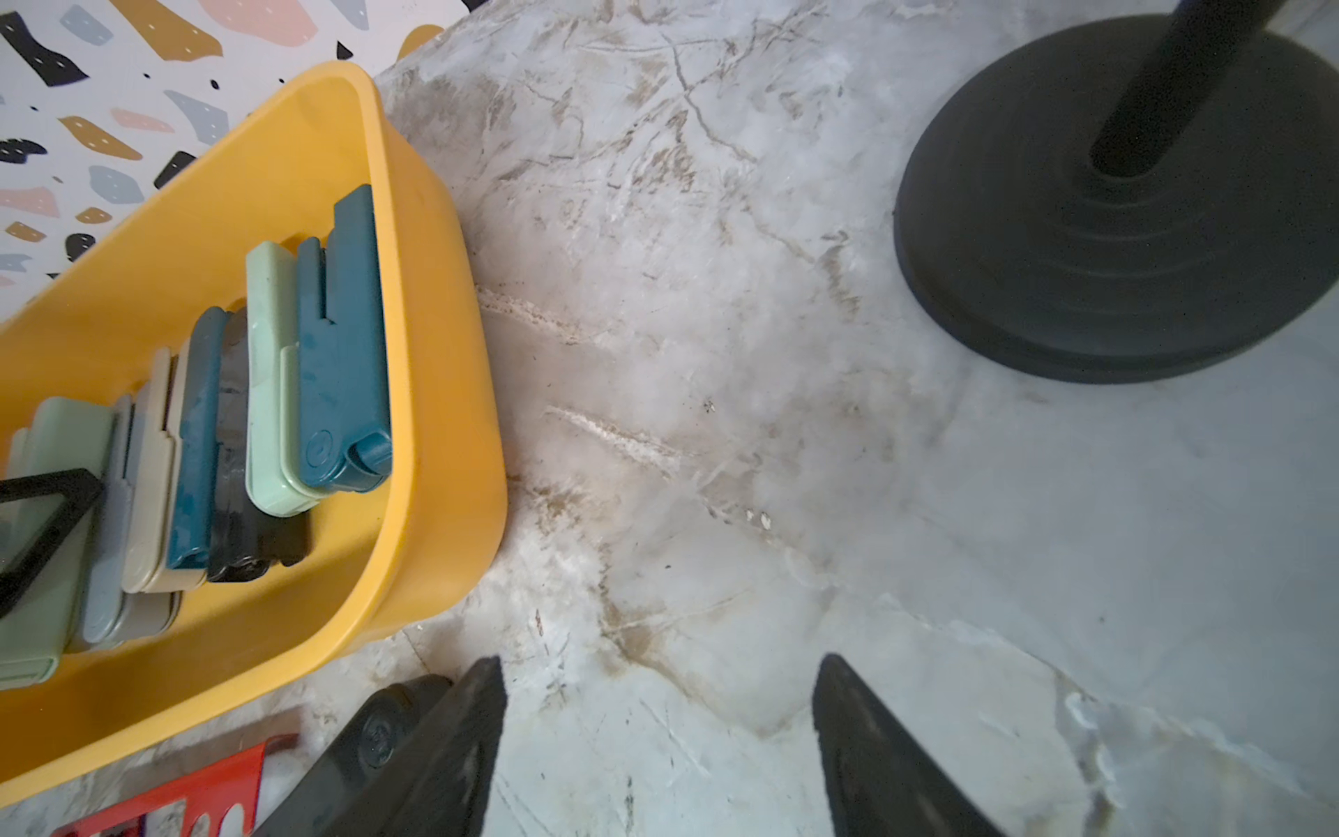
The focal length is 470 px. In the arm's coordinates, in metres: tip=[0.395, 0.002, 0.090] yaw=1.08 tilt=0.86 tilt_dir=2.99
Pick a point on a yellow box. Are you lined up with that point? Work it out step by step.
Yellow box: at (402, 542)
Spot straight below the gripper: (739, 645)
Error right in the picture ≈ -0.080 m
Error up in the picture ≈ 0.029 m
Picture right, in the arm's axes = (cos(yaw), sin(yaw)) = (cos(1.08), sin(1.08)) = (0.471, 0.882)
Picture up, in the arm's axes = (-sin(yaw), cos(yaw)) = (-0.882, 0.471)
Move = error right × picture right + error up × picture up = -0.080 × (0.471, 0.882) + 0.029 × (-0.882, 0.471) = (-0.063, -0.057) m
Goal = tip + move = (0.395, 0.002) + (-0.063, -0.057) = (0.332, -0.055) m
Distance to move = √((-0.063)² + (-0.057)²) = 0.085 m
Lined up (within 0.02 m)? 0.085 ≥ 0.02, so no
